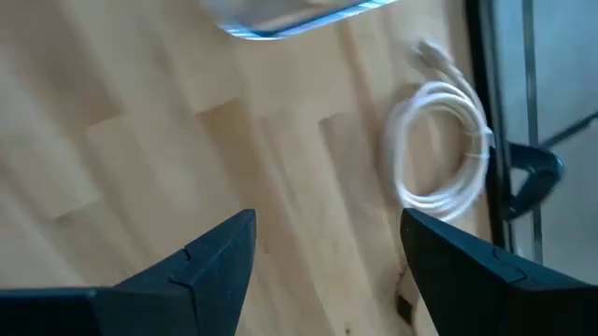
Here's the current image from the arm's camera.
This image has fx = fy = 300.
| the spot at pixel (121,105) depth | 0.21 meters |
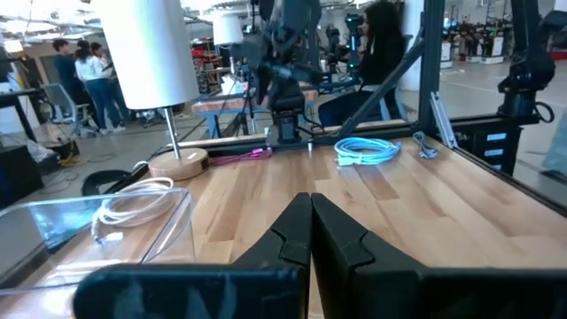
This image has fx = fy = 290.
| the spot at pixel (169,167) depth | 0.65 meters |
